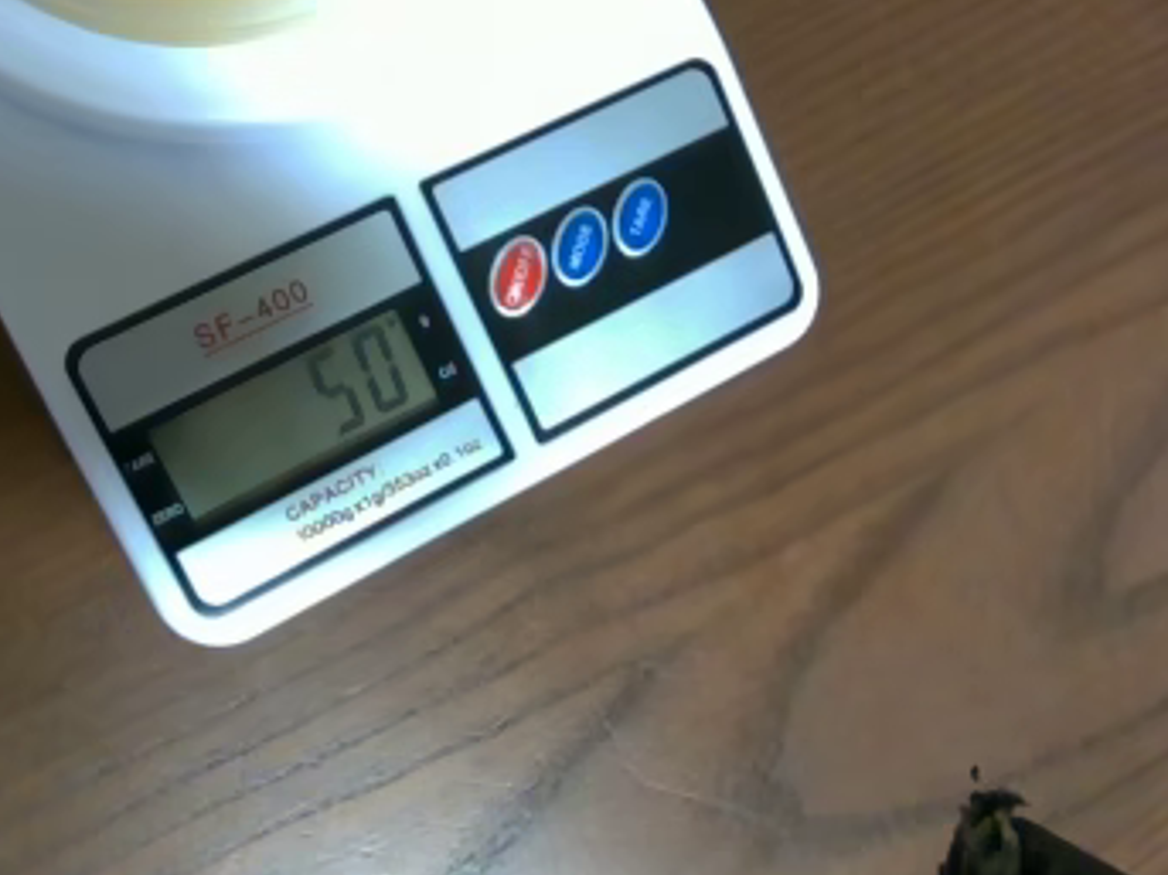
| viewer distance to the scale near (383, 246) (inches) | 8 |
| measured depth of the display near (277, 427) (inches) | 8 |
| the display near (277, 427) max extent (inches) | 2 |
